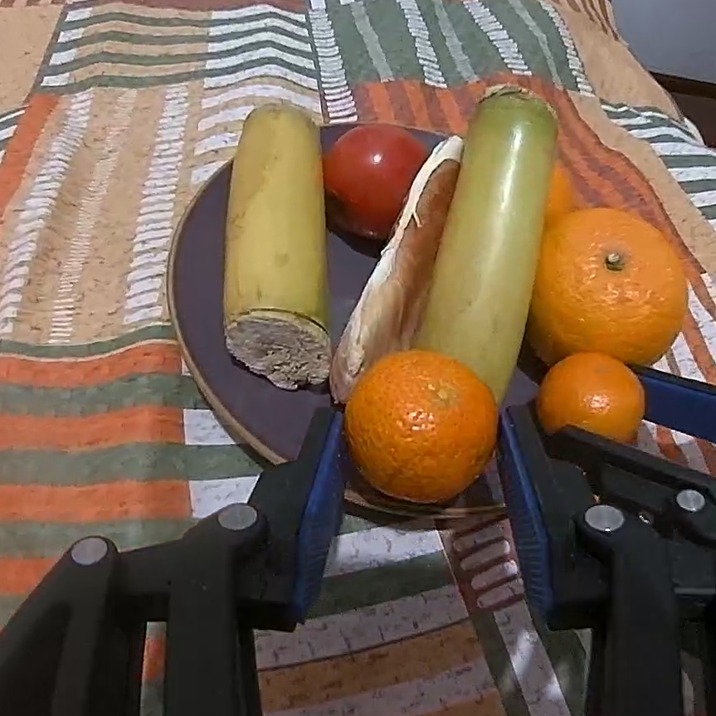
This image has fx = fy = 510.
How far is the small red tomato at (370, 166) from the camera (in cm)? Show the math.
Actual size: about 4.6 cm
Edges: (341, 228), (390, 125)
Apparent size = sqrt((390 - 341)^2 + (228 - 125)^2) = 114 px
Depth = focal length * actual size / apparent size = 510 * 4.6 / 114 = 20.6 cm
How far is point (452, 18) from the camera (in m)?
0.36
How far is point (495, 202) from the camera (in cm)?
16.2
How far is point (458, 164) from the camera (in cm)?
17.6
